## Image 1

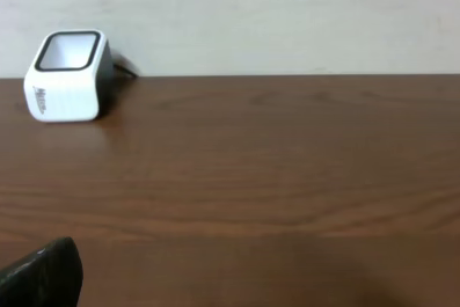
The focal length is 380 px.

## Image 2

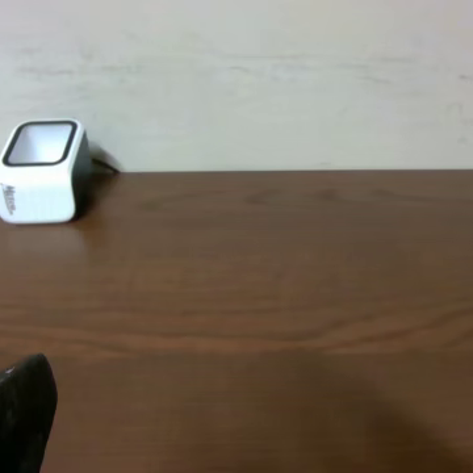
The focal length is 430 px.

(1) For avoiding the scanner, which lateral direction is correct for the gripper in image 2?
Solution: right
